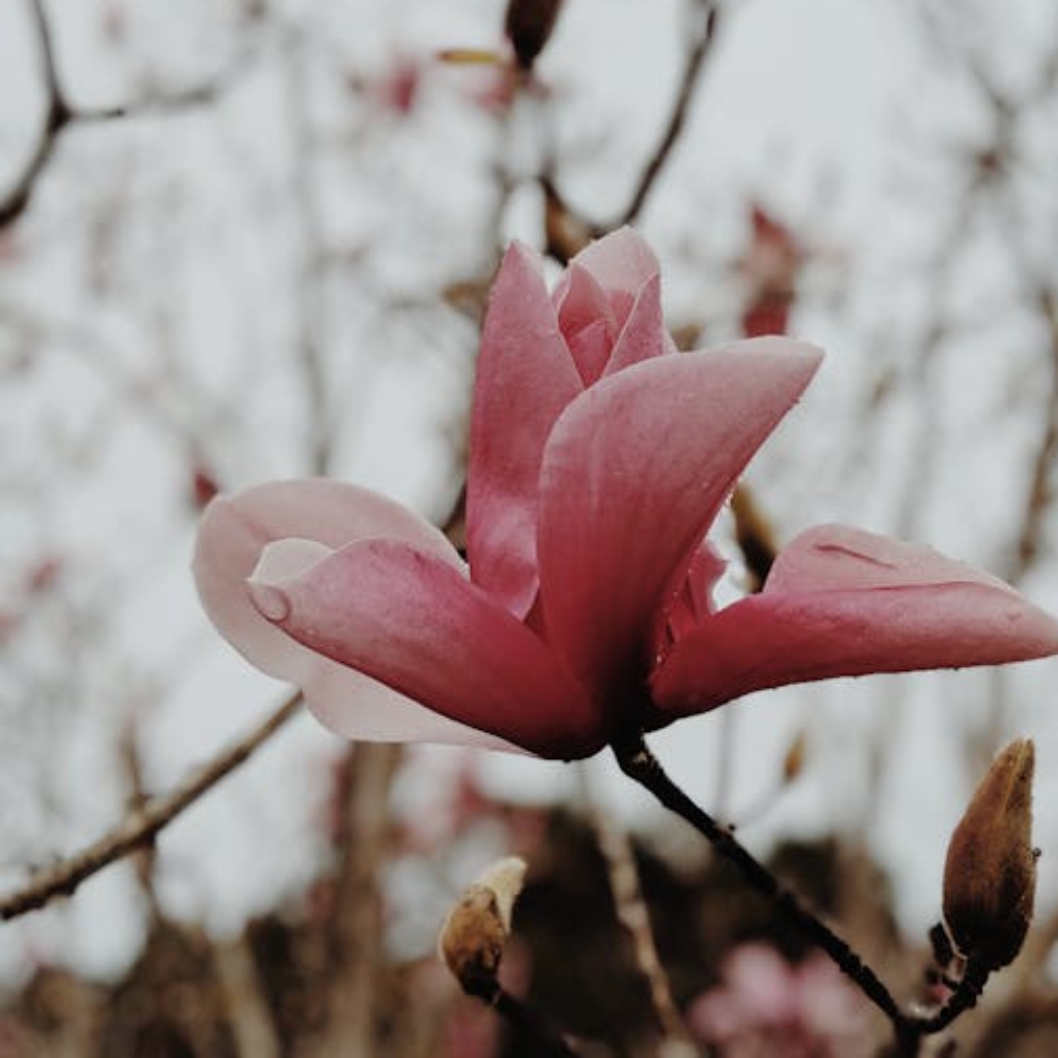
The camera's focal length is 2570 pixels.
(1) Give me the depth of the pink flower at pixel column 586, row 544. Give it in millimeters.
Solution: 387 millimeters.
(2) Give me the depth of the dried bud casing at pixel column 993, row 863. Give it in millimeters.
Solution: 397 millimeters.
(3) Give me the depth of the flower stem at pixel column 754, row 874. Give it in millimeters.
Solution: 411 millimeters.
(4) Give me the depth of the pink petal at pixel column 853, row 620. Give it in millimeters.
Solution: 379 millimeters.
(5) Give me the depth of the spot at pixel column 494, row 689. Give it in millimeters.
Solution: 390 millimeters.
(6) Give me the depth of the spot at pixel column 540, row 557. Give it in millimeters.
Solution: 390 millimeters.
